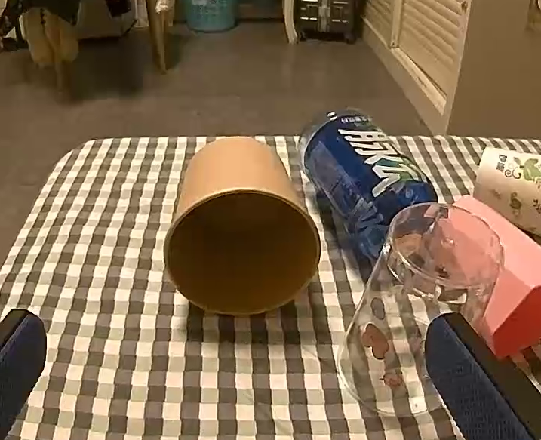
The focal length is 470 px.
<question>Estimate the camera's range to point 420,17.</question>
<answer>1.66 m</answer>
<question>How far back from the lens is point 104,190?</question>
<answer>0.38 m</answer>
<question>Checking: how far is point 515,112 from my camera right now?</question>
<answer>1.34 m</answer>
